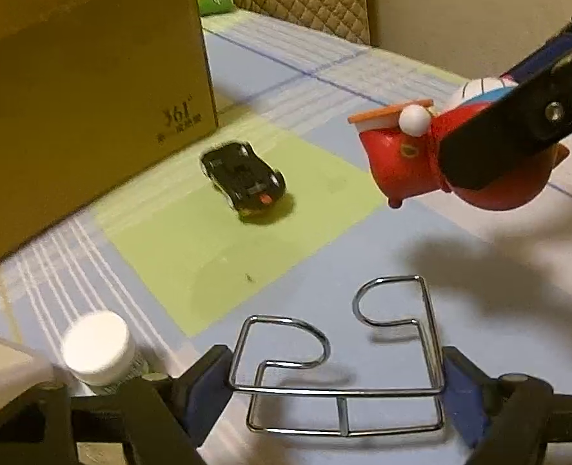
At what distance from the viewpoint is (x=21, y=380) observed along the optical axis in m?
0.168

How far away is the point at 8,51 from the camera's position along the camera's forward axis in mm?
215

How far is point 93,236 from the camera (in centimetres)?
28.1

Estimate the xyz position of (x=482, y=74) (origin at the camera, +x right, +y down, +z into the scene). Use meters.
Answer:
(0.384, -0.317, 0.862)

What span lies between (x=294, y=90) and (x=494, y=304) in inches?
10.02

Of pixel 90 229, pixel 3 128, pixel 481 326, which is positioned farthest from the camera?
pixel 90 229

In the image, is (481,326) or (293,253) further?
(293,253)

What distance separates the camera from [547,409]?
0.082m

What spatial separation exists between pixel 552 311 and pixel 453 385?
0.362 ft

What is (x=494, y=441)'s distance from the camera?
0.236 feet

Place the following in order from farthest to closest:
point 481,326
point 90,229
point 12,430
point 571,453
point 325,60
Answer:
point 325,60 > point 90,229 > point 481,326 > point 571,453 > point 12,430

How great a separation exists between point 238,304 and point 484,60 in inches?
32.33

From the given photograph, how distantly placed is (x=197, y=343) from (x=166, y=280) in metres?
0.046

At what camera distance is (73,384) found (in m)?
0.203

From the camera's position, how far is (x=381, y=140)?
0.156 metres

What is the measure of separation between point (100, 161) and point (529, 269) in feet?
0.860

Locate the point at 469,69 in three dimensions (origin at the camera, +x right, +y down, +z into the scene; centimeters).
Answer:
(36.2, -33.0, 88.0)

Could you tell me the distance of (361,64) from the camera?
1.387 feet

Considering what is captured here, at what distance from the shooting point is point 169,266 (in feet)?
0.833

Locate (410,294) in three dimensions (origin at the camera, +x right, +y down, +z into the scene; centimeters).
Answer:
(5.8, 2.9, 22.1)

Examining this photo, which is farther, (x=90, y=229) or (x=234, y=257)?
(x=90, y=229)

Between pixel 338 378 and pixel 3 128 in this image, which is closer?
pixel 338 378

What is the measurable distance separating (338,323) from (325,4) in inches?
31.50
